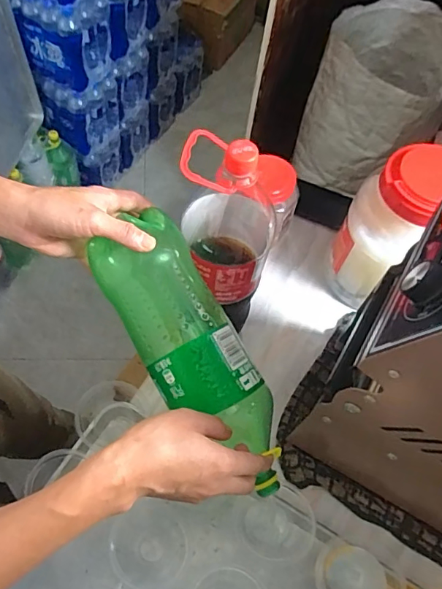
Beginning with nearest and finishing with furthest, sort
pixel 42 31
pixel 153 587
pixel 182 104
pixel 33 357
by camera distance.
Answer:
1. pixel 153 587
2. pixel 42 31
3. pixel 33 357
4. pixel 182 104

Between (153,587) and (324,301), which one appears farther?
(324,301)

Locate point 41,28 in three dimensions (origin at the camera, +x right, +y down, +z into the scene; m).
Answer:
(-0.507, -0.728, 1.347)

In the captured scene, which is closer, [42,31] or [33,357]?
[42,31]

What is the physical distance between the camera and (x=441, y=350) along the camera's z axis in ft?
1.112

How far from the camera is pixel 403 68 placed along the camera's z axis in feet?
4.841

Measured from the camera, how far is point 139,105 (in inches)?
70.30

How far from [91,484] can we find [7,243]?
1.477 meters

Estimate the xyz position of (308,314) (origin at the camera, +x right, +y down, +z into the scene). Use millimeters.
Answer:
(135, 38, 767)

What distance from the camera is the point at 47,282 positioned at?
1672mm

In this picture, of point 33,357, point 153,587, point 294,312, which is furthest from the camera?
point 33,357

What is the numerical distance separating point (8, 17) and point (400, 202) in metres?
1.274

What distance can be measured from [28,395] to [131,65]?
1225 millimetres

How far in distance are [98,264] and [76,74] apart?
3.810ft

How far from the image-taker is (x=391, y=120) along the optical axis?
1.243 metres

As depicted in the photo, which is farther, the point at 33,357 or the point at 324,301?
the point at 33,357

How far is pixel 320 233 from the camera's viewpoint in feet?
2.805

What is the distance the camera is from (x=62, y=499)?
32.1cm

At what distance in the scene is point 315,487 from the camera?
612 millimetres

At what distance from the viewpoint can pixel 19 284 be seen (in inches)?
64.66

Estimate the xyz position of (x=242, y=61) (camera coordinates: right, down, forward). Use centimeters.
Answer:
(7.4, -97.9, 217.9)

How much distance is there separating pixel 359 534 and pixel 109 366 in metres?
1.073

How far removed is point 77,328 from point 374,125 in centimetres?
107.2
